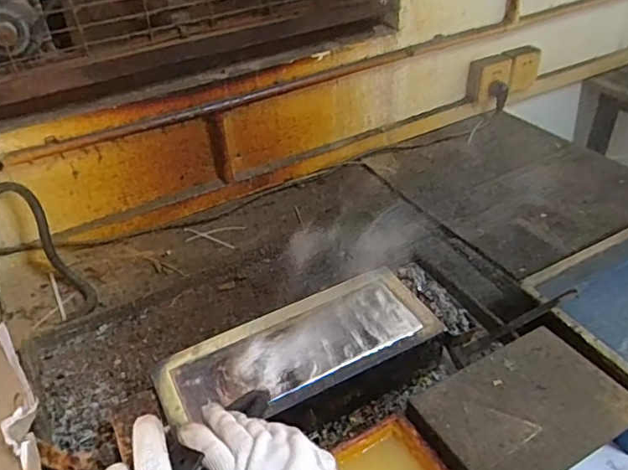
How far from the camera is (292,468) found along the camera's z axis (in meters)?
0.44

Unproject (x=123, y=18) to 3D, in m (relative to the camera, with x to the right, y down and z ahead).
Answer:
(-0.305, -0.348, 0.877)

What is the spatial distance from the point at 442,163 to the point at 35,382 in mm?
851

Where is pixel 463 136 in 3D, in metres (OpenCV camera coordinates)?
(0.334, -0.220, 1.234)

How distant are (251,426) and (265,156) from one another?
2.298ft

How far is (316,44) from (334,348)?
62.6 cm

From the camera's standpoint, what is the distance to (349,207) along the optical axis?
1.01 metres

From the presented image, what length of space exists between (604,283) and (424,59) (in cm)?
62.3

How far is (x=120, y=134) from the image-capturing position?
3.048 ft

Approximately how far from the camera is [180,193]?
3.410 ft

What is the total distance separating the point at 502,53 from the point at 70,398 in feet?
3.70

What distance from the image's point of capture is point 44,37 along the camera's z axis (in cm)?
91.2

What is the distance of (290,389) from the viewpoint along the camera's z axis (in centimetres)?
61.7

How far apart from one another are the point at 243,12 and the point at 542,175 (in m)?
0.62

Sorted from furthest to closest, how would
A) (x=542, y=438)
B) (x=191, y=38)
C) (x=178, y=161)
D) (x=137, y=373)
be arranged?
(x=178, y=161) → (x=191, y=38) → (x=137, y=373) → (x=542, y=438)

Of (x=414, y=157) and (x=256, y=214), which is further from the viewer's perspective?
(x=414, y=157)

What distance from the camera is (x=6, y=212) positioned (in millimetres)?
914

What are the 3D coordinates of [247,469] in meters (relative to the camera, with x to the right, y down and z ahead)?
(-0.054, 0.190, 0.439)

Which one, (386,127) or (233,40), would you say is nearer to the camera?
(233,40)

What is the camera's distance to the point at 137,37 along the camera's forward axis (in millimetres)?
878

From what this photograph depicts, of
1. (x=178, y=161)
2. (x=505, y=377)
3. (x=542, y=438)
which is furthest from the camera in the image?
(x=178, y=161)

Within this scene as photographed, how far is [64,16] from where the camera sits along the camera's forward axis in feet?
2.97

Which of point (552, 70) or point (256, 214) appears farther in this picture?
point (552, 70)
